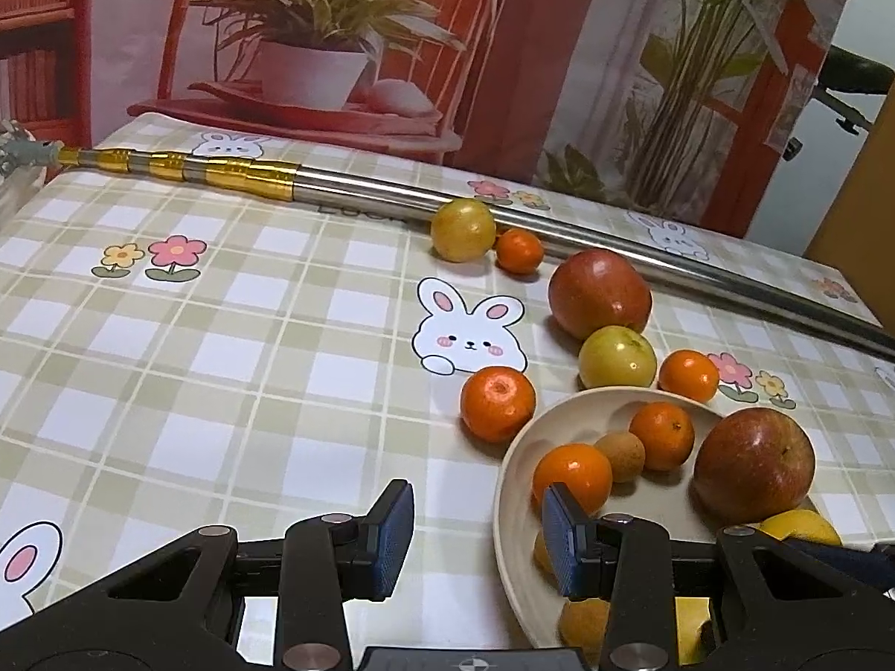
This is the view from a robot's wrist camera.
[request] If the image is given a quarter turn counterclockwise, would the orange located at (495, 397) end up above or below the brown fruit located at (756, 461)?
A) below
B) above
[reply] A
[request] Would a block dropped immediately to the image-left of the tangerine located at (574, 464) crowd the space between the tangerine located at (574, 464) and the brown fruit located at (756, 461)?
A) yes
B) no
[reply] B
